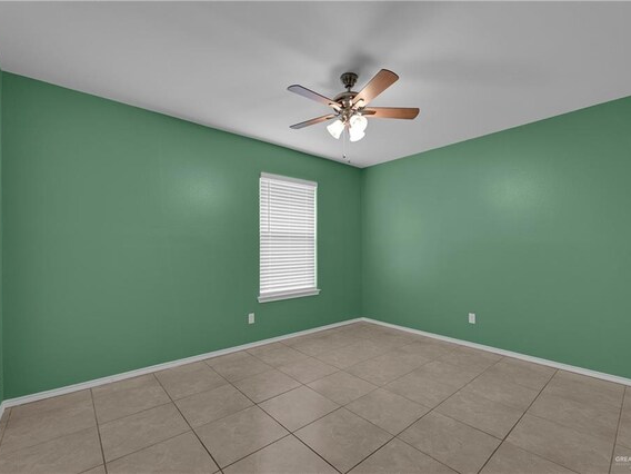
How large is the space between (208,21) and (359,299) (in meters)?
4.34

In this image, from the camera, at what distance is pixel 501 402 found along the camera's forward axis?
247cm

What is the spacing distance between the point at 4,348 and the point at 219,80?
2.71 metres

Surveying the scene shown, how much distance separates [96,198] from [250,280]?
182cm

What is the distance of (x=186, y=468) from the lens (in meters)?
1.78

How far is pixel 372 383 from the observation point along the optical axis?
2864 millimetres

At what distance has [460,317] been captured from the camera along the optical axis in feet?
13.0

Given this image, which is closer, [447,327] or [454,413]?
[454,413]

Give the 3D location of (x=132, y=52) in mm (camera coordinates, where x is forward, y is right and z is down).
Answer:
(2264, -1316, -1327)

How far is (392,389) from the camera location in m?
2.73

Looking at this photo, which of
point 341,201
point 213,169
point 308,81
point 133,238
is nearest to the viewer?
point 308,81

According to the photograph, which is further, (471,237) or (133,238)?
(471,237)

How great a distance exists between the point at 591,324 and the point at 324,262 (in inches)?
125

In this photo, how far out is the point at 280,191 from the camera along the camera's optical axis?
4.28 metres

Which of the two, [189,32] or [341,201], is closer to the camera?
[189,32]

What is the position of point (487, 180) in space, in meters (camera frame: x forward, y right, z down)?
(3.76, 2.12, -0.69)

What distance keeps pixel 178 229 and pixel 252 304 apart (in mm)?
1285

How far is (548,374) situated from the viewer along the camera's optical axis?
299 cm

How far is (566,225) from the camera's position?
3132 mm

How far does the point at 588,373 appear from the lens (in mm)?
2955

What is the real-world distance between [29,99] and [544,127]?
4.87 metres

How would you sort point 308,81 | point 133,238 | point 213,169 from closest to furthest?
1. point 308,81
2. point 133,238
3. point 213,169

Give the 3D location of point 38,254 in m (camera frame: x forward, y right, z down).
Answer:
(2.61, -2.29, 0.14)
